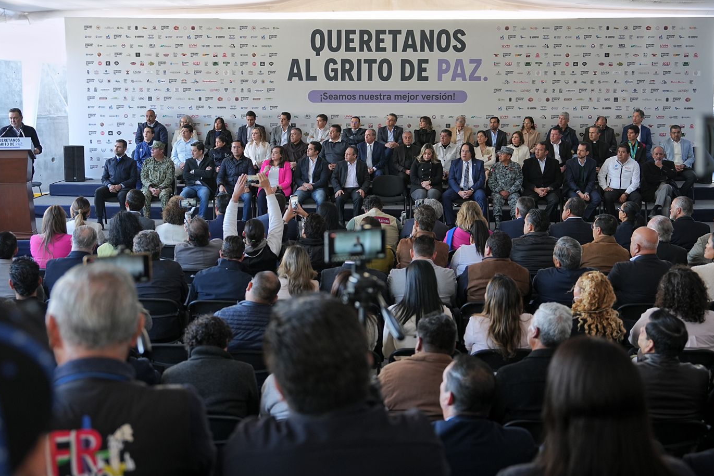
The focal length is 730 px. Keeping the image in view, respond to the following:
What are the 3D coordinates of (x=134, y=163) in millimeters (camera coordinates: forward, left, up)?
(9977, 3061, 1027)

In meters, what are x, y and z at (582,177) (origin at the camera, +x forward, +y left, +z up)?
(9.76, -3.02, 0.81)

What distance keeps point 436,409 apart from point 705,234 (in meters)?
4.62

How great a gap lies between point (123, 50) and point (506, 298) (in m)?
9.53

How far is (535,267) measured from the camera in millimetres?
5693

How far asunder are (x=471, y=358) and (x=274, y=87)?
9.66 m

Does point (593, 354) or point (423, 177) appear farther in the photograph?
point (423, 177)

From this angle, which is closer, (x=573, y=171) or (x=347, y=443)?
(x=347, y=443)

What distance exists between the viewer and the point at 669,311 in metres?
3.74

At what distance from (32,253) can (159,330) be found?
2250 mm

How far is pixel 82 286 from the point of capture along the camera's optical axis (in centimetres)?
163

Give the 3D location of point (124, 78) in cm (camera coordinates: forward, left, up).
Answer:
(1151, 368, 253)

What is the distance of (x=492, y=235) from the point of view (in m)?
4.88

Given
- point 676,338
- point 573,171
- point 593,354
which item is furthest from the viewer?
point 573,171

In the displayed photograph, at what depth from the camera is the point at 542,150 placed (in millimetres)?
9713

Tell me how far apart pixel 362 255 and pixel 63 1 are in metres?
9.52

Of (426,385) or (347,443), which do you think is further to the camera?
(426,385)

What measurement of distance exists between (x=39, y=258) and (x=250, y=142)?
17.9ft

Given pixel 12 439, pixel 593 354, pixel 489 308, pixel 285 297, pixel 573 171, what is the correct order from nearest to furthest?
pixel 12 439, pixel 593 354, pixel 489 308, pixel 285 297, pixel 573 171

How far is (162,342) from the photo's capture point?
452 centimetres

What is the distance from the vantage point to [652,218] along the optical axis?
18.4 ft

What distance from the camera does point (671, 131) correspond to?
10.5 meters

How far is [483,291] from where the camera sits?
4801 millimetres
